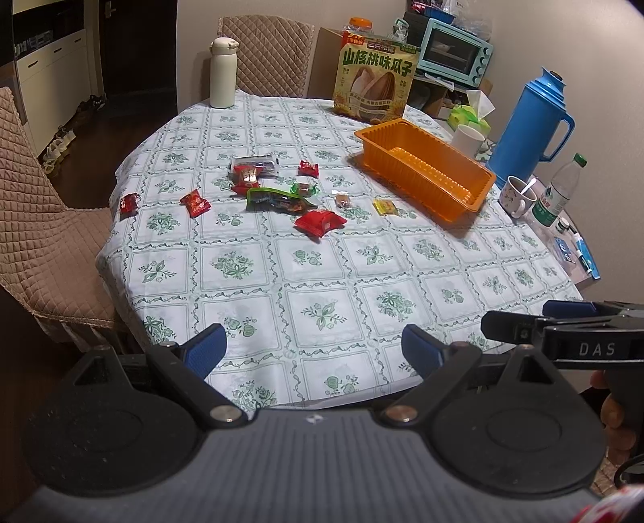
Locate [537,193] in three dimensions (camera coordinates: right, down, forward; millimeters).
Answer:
(704, -193, 739)

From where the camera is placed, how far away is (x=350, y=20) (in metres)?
1.204

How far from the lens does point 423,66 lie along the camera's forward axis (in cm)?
122.0

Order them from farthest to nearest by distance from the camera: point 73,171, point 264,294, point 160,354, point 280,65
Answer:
point 73,171
point 280,65
point 264,294
point 160,354

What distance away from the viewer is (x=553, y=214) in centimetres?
52.0

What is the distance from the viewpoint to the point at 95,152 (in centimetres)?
167.8

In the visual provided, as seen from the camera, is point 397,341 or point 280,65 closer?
point 397,341

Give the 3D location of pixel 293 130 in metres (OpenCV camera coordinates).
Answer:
(-0.048, -0.284, 0.649)

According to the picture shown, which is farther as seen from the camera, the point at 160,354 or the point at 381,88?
the point at 381,88

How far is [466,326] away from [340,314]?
0.186 meters

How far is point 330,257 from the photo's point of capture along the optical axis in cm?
41.8

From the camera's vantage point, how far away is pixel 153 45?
2082mm

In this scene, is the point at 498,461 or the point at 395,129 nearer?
the point at 498,461

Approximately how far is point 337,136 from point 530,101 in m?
0.506

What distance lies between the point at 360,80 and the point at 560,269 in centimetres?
65.7

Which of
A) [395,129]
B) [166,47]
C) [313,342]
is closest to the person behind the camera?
[313,342]

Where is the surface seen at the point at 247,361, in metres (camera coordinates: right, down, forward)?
(-0.071, 0.115, 0.303)

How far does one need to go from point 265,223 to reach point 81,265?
0.651 m

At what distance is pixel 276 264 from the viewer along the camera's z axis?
39.3cm

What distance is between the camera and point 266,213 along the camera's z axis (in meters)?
0.456

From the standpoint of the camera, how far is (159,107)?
7.210 ft

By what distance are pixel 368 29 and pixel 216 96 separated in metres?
1.014

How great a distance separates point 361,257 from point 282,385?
0.709 feet
